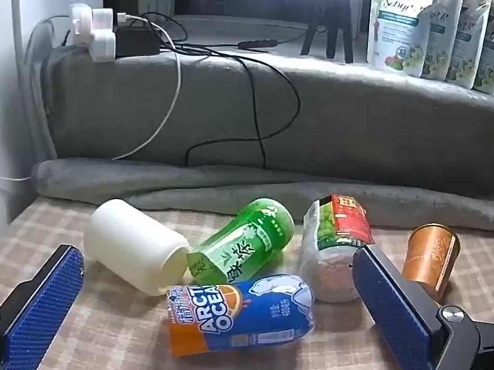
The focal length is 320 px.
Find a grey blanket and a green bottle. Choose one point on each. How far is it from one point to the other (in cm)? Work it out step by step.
Grey blanket: at (220, 189), depth ≈ 42.1 cm
Green bottle: at (257, 234), depth ≈ 31.5 cm
Difference across the image ≈ 5.1 cm
Depth difference = 42.1 − 31.5 = 10.6 cm
Straight-line distance = √(difference across the image² + depth difference²) = √(5.1² + 10.6²) = 11.8 cm
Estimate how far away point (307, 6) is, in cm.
105.0
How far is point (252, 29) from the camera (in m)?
1.067
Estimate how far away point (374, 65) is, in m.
0.492
